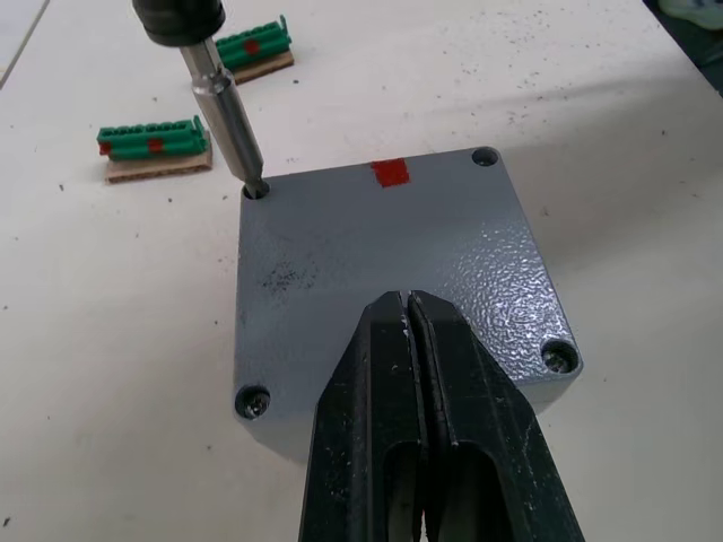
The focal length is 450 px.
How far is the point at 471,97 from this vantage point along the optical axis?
0.23 m

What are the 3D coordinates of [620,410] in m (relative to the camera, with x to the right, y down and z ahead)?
(0.084, 0.045, 0.141)

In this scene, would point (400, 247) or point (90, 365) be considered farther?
point (90, 365)

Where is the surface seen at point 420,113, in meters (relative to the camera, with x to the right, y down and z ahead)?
(0.031, -0.079, 0.225)

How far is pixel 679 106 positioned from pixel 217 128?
228mm

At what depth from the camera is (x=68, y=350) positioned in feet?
0.55

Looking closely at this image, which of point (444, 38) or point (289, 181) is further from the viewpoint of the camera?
point (444, 38)

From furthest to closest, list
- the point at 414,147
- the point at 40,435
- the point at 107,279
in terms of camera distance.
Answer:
the point at 414,147
the point at 107,279
the point at 40,435

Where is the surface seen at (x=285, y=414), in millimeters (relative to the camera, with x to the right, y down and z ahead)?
(-16, 30, 92)

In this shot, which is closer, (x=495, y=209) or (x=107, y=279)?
(x=495, y=209)

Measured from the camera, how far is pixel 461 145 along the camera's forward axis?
211mm

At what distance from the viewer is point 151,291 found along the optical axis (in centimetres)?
17.9

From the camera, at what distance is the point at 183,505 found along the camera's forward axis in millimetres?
136

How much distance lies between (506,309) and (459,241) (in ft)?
0.07

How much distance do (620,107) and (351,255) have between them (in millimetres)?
187

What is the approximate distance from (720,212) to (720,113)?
0.218ft

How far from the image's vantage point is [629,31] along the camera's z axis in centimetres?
25.5

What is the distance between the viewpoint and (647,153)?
0.661 feet

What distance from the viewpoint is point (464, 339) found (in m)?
0.08

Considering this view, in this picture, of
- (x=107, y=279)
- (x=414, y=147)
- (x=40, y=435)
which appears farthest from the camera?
(x=414, y=147)

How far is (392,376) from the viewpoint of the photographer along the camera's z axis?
6.9 centimetres

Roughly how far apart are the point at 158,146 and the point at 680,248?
229 millimetres

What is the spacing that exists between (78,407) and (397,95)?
201 mm
